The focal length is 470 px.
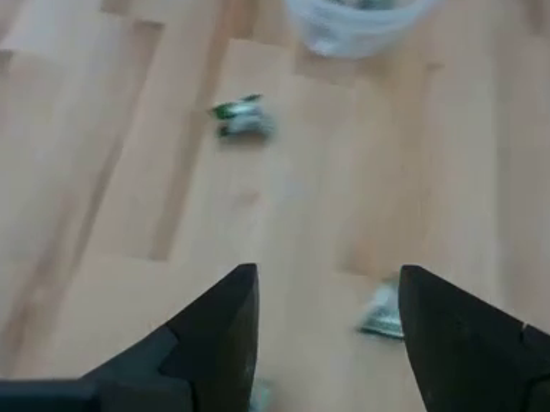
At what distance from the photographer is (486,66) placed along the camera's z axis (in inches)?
12.62

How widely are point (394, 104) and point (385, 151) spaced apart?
1.47 inches

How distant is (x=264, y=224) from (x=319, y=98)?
94mm

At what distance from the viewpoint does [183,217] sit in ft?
0.83

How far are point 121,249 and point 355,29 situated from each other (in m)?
0.18

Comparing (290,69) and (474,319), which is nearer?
(474,319)

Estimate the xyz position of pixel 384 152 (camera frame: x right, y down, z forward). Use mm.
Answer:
(67, -33, 284)

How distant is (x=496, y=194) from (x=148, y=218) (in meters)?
0.20

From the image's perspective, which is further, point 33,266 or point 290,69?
point 290,69

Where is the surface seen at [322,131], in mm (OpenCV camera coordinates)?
(29, -46, 286)

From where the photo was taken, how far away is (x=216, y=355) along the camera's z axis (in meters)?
0.07

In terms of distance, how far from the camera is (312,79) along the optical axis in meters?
0.30

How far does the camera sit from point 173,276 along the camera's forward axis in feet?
0.80

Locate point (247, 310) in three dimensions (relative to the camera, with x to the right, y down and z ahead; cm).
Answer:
(-0.5, 2.0, 8.7)

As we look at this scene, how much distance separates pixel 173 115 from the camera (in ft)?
0.91

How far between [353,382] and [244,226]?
0.324ft

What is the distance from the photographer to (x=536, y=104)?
1.019ft

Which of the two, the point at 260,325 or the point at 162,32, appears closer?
the point at 260,325

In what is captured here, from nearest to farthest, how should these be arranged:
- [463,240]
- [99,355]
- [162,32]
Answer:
[99,355] < [463,240] < [162,32]

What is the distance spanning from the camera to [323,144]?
0.927 feet

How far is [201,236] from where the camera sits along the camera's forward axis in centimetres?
25.2

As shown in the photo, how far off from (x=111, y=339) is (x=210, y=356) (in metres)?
0.18

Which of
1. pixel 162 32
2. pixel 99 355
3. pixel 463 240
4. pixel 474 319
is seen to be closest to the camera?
pixel 474 319
